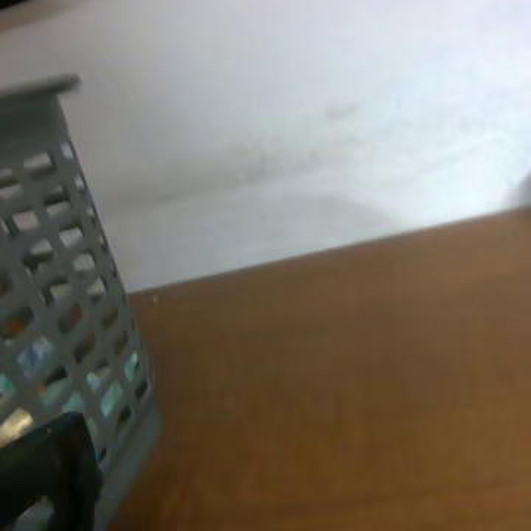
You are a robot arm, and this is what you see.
gap fingertips the grey plastic lattice basket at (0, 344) - 25 centimetres
